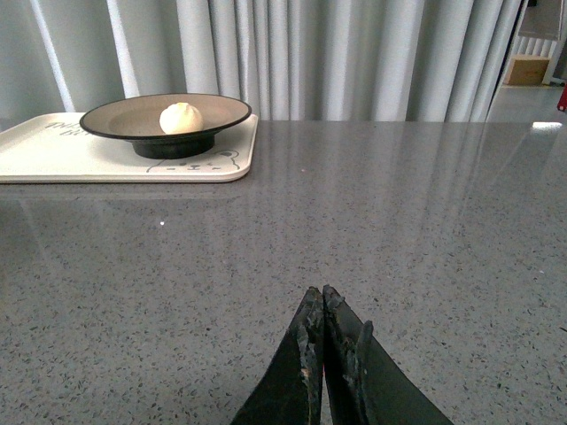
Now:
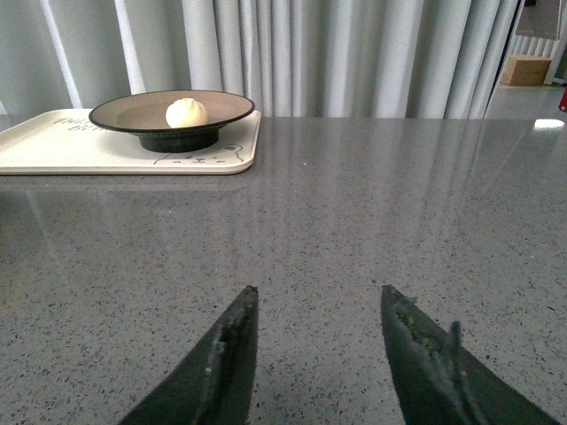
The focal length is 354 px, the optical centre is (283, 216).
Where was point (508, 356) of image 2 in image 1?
[521, 384]
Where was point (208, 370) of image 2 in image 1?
on the gripper
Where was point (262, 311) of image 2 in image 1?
[258, 334]
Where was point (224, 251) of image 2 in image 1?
[218, 266]
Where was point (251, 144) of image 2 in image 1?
[247, 150]
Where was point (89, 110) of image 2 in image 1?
[81, 114]
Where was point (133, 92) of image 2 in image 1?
[127, 95]
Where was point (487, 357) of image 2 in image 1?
[499, 385]
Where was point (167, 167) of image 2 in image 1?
[161, 175]
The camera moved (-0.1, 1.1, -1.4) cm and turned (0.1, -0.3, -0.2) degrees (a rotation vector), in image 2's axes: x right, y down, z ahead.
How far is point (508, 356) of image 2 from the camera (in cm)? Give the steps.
Match in image 1: (521, 384)
Lens distortion: small
Corrected for the turn = (521, 384) rotated by (-0.1, 0.3, 0.2) degrees = (523, 386)
Shift in y = 386 - 356 = 30 px
Pixels from centre = 386 - 216 = 170 px
Depth = (focal length × move down - pixels from centre × move ahead) / shift = (354 × 1.1 - 170 × (-1.4)) / 30 = (389.4 - (-238)) / 30 = 627.4 / 30 = 20.9 cm
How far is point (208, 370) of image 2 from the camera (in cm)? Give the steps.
Match in image 1: it moves with the camera, so can't triangulate
Depth ≈ 6.6 cm
